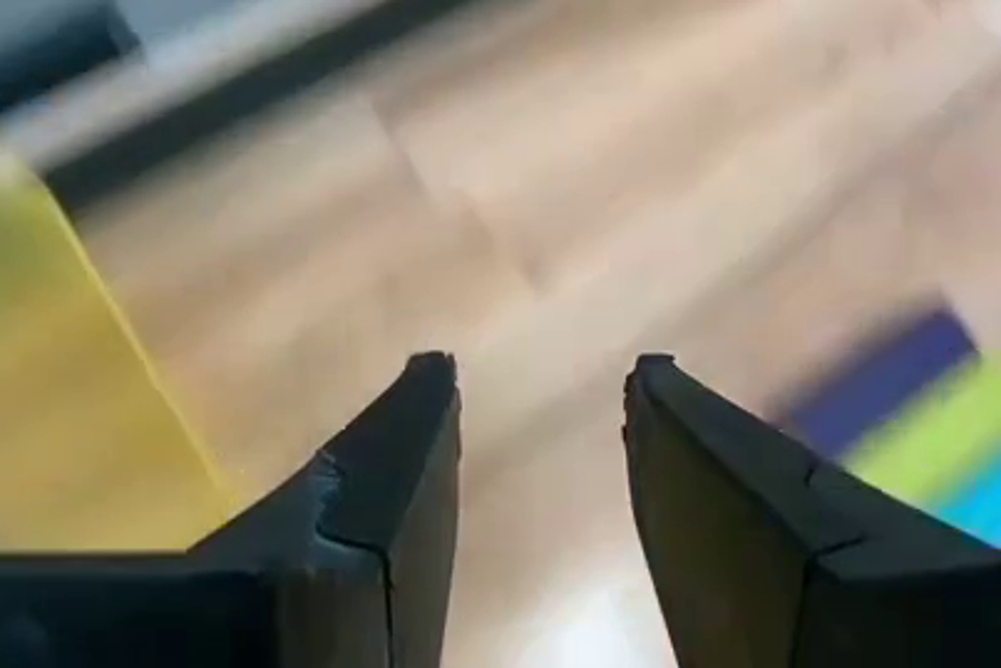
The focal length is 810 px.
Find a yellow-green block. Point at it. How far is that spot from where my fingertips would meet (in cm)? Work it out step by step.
Where the fingertips would meet: pixel (546, 389), depth ≈ 11.0 cm
Yellow-green block: pixel (920, 455), depth ≈ 25.7 cm
Forward = object depth - fingertip depth = 25.7 - 11.0 = 14.7 cm
Right of the fingertips ≈ 13.4 cm
Down from the fingertips ≈ 4.8 cm
Distance = √(forward² + right² + down²) = √(14.7² + 13.4² + 4.8²) = 20.5 cm
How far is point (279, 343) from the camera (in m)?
0.256
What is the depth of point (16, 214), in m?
0.200
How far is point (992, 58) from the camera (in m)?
0.328
